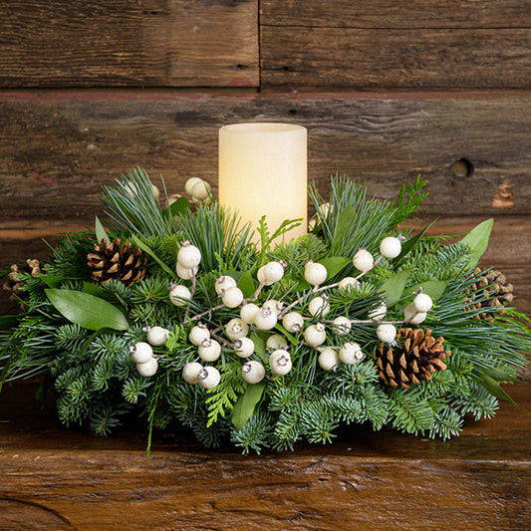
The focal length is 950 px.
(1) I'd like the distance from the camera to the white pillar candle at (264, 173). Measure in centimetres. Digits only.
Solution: 83.4
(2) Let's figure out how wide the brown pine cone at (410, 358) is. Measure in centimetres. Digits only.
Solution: 5.7
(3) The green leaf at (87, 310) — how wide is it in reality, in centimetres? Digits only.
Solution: 2.7
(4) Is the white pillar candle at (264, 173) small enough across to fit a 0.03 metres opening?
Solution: No.
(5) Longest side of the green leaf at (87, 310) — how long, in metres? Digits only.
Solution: 0.073
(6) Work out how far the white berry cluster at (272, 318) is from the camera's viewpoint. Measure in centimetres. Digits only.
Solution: 73.3
